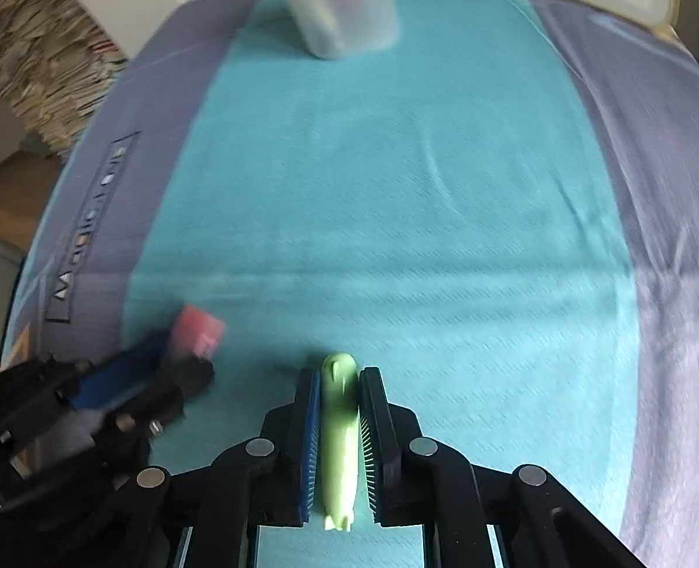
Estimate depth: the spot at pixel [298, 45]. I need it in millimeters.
It's roughly 226 mm from the lens.

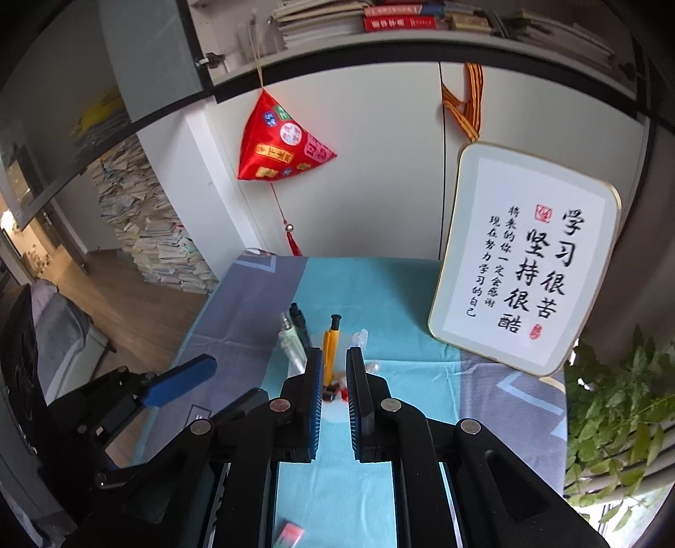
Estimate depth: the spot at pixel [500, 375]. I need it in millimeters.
It's roughly 262 mm from the lens.

